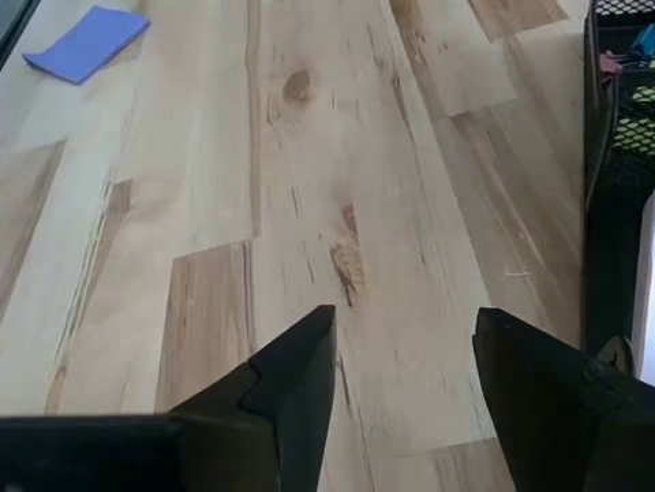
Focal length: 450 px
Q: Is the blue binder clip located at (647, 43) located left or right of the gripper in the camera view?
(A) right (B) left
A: A
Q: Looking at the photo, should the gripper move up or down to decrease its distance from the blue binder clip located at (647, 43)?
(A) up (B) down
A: A
